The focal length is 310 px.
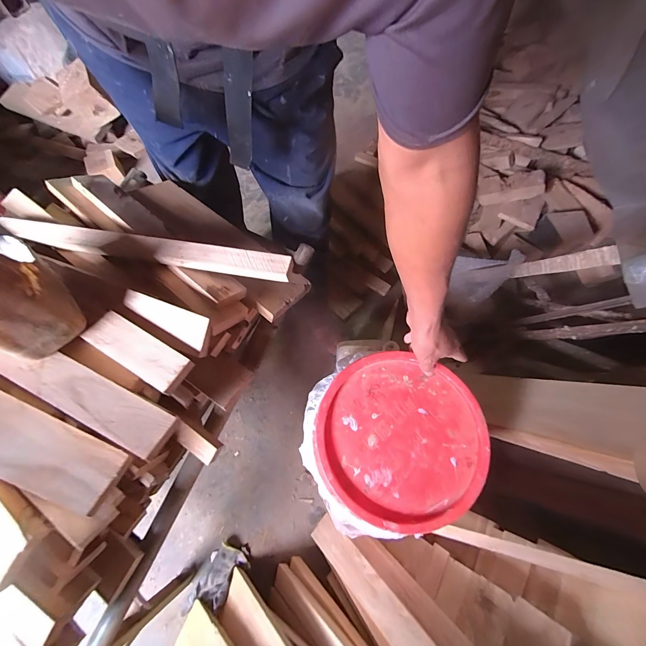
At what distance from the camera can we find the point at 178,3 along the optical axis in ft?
0.566

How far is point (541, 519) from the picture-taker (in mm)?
797

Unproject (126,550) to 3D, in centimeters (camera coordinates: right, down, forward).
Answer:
(-29.5, 34.1, 46.7)

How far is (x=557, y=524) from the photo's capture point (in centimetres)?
76.3

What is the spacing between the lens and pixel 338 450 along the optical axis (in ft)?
1.800

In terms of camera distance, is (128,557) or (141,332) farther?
(128,557)

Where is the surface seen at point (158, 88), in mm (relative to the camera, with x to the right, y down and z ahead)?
(-186, -265, 352)

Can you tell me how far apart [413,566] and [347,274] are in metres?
0.797

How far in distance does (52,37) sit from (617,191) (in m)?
2.172

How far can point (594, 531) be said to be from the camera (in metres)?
0.697

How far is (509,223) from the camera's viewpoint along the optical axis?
1.137 m

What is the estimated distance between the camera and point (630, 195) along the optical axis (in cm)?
62.8

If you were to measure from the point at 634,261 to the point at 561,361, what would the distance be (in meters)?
0.320

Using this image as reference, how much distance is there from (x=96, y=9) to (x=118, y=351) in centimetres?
34.0

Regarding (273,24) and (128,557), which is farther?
(128,557)

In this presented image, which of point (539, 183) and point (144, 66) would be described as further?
point (539, 183)

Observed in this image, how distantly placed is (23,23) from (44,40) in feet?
0.334

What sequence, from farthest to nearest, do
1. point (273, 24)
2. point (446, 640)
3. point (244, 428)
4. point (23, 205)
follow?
point (244, 428)
point (23, 205)
point (446, 640)
point (273, 24)

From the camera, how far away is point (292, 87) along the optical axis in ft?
1.454

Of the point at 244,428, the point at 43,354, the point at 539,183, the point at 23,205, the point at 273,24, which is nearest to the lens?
the point at 273,24

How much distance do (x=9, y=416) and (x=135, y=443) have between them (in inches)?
6.22

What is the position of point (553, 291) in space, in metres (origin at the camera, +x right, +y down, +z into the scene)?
(0.765, -0.105, 1.036)

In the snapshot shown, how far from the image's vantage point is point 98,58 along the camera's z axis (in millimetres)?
442
